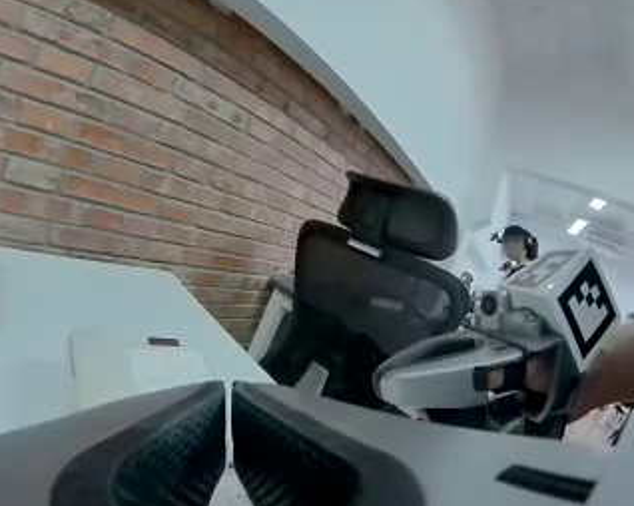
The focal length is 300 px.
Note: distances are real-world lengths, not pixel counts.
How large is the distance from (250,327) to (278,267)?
10.19 inches

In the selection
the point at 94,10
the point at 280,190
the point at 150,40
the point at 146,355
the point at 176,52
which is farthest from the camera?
the point at 280,190

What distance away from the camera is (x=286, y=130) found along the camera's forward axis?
909 mm

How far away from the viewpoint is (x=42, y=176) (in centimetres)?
42.1

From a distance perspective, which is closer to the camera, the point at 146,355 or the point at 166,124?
the point at 146,355

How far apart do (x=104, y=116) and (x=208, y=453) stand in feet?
2.17

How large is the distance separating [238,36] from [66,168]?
1.801ft

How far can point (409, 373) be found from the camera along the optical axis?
216mm

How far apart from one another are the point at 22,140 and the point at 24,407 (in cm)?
50.0

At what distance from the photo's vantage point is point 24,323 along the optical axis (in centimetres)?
27.5

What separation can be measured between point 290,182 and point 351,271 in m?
0.39

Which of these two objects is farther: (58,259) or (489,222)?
(489,222)

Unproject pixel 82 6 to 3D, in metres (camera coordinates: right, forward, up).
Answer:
(-0.422, 0.355, 0.493)

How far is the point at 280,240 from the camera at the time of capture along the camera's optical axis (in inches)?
42.38

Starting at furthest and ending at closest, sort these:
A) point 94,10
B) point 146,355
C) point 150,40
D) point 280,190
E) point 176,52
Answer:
point 280,190
point 176,52
point 150,40
point 94,10
point 146,355

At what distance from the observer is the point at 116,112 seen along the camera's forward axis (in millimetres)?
498

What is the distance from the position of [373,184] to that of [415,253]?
197 mm

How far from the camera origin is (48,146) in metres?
0.41

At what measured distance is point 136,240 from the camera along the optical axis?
25.36 inches

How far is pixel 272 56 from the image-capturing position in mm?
764

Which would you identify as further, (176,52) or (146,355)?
(176,52)

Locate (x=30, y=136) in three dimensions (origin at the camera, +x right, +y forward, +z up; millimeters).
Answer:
(-530, 376, 225)

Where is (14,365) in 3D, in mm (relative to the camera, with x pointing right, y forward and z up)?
(-321, 216, -139)
